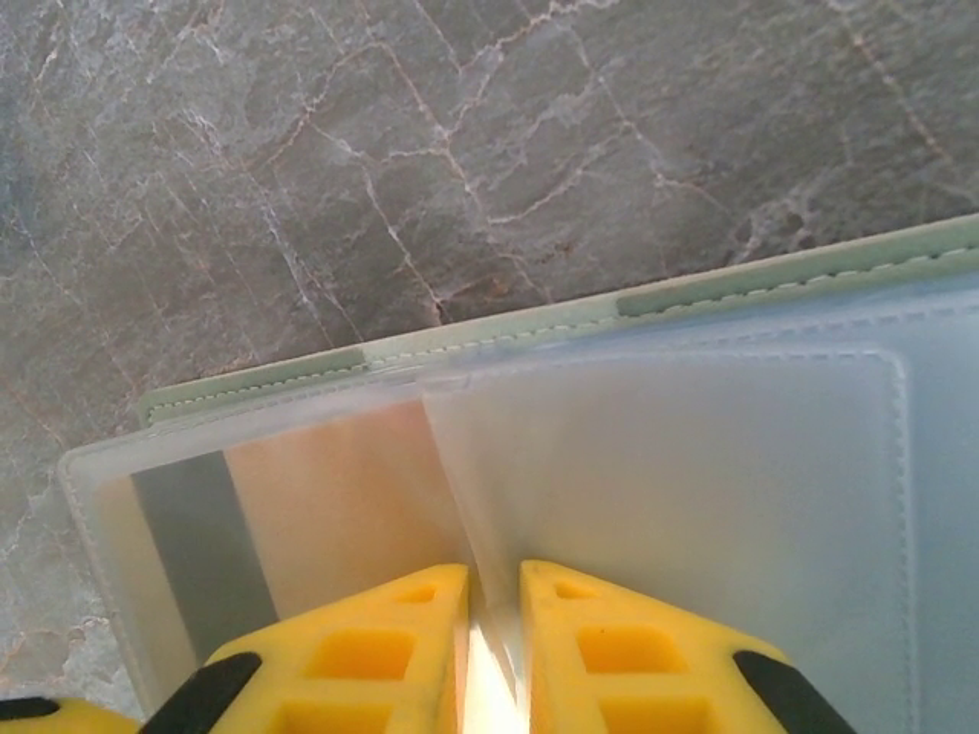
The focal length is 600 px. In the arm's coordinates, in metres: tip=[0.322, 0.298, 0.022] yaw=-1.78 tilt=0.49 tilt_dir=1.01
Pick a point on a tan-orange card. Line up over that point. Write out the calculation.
Tan-orange card: at (344, 490)
Going straight down, the gripper lands at: (498, 586)
Gap right in the picture ≈ -0.025 m
Gap up in the picture ≈ 0.013 m
Picture right, in the arm's axes = (cos(yaw), sin(yaw)) = (cos(-1.78), sin(-1.78)) = (-0.208, -0.978)
Picture up, in the arm's axes = (-sin(yaw), cos(yaw)) = (0.978, -0.208)
Move = gap right × picture right + gap up × picture up = -0.025 × (-0.208, -0.978) + 0.013 × (0.978, -0.208) = (0.018, 0.022) m
New position = tip + move = (0.322, 0.298) + (0.018, 0.022) = (0.340, 0.320) m
Distance to move = √(0.018² + 0.022²) = 0.028 m
Lined up to begin with (within 0.02 m)? 0.028 ≥ 0.02, so no
